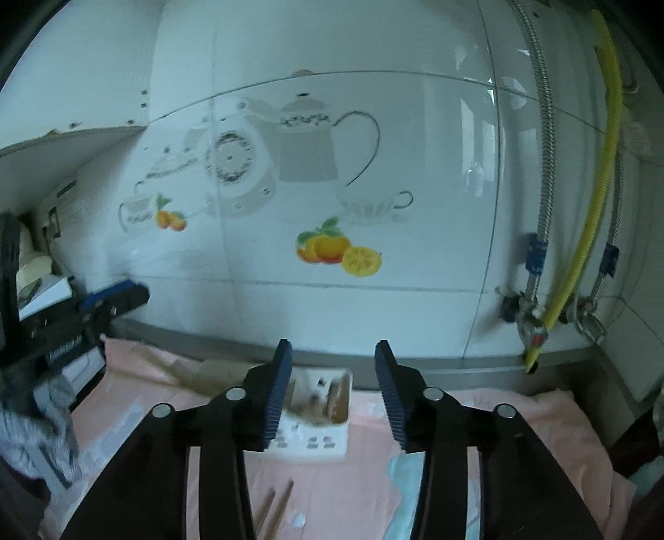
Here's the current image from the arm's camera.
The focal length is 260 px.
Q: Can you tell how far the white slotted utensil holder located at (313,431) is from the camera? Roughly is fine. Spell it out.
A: Twenty-seven centimetres
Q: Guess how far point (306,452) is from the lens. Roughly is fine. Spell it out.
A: Twenty-nine centimetres
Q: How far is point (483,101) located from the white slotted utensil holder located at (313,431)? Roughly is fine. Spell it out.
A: Forty-two centimetres
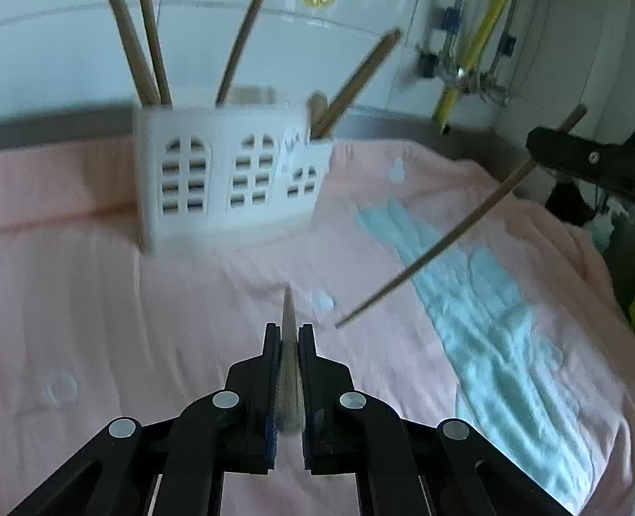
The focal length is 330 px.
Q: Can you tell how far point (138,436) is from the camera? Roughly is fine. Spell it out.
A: Six centimetres
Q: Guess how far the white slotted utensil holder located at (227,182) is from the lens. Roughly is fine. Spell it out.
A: Twenty-eight centimetres
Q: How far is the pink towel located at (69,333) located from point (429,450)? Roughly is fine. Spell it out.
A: Twenty-five centimetres
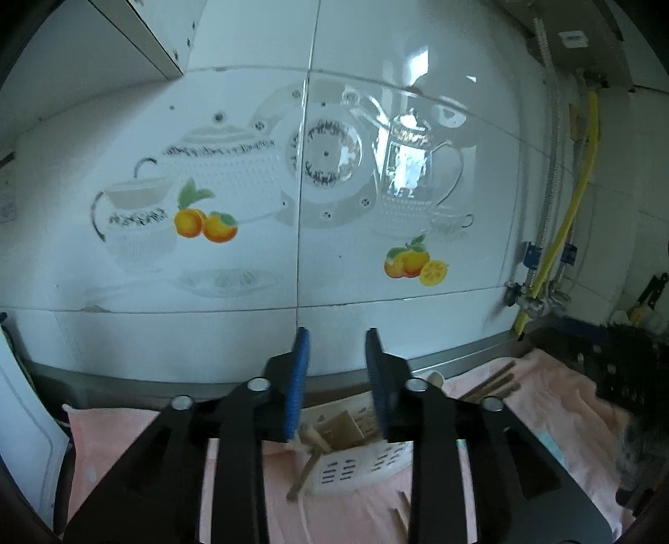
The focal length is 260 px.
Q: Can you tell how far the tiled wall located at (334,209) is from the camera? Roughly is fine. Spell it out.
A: Twenty-six centimetres
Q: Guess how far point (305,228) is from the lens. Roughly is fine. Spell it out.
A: Twenty-six centimetres
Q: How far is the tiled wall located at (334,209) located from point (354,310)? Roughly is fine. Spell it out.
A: Twelve centimetres
